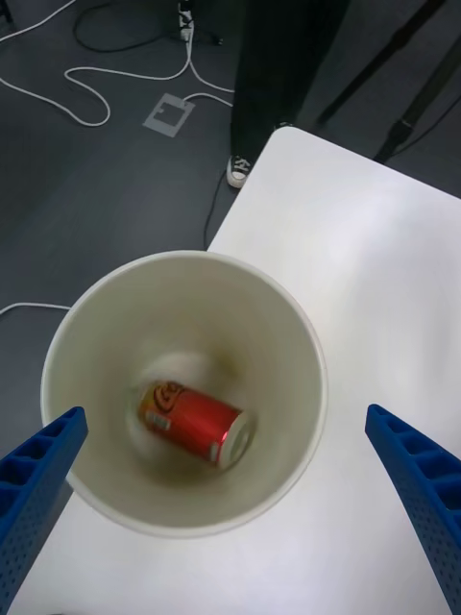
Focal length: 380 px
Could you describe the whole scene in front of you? A round off-white bin with a red can lying on its side inside it stands at the edge of a white table, between two blue gripper fingers. Beyond the table is a dark grey floor with white and black cables, and someone in dark trousers and a black-and-white shoe is standing there.
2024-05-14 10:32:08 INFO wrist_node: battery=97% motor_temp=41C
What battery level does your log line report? The log line reports a battery level of 97%.
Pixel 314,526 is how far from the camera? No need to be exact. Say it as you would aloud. forty-six centimetres
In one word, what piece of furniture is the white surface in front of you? Table
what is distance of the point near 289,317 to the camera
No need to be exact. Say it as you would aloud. thirty-two centimetres
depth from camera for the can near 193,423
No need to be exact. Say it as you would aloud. thirty-seven centimetres
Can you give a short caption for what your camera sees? Container holding a drink item
